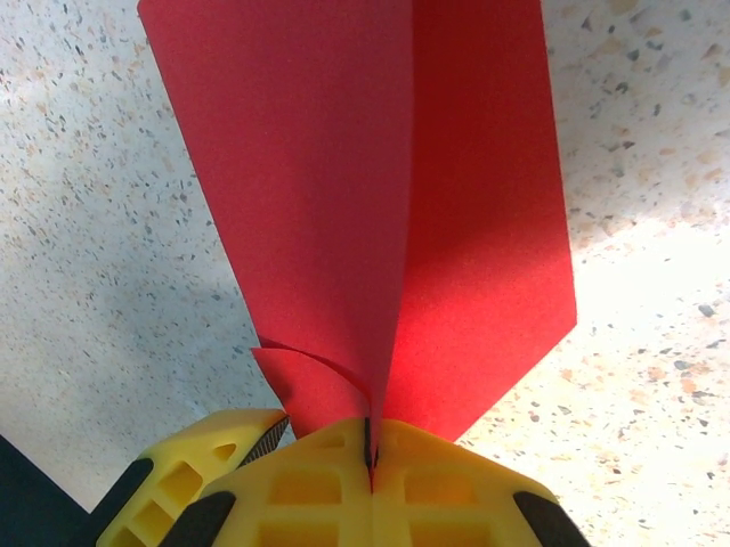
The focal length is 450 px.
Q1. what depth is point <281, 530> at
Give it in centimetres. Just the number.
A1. 5.9

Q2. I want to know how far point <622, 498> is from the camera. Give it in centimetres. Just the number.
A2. 13.3

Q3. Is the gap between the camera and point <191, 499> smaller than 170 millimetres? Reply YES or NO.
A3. YES

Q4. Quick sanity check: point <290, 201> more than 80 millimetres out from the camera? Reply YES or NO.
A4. YES

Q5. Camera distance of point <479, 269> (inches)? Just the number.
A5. 4.1

